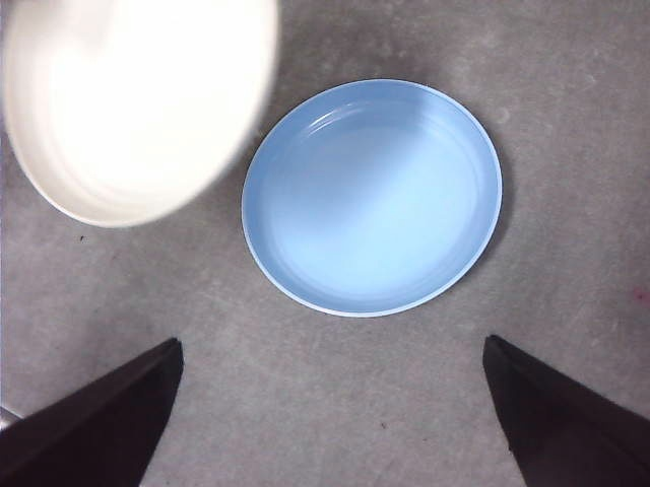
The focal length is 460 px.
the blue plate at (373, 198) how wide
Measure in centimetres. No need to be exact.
Looks like 20 centimetres.

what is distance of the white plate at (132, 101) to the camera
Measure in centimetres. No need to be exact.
Roughly 30 centimetres.

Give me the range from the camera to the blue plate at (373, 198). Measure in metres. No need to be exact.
It's 0.37 metres away.

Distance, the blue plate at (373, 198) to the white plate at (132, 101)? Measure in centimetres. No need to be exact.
Around 19 centimetres.

